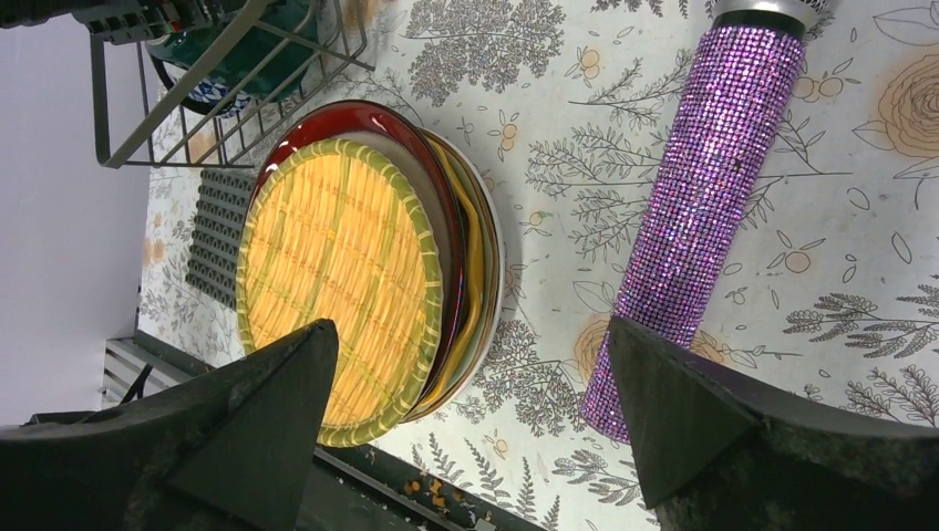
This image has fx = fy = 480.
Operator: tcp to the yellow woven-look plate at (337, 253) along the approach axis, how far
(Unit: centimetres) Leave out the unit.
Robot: 11.3
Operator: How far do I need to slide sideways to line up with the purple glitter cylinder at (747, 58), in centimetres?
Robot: 10.7 to the right
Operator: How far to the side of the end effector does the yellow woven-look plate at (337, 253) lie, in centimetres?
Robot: 8.3 to the left
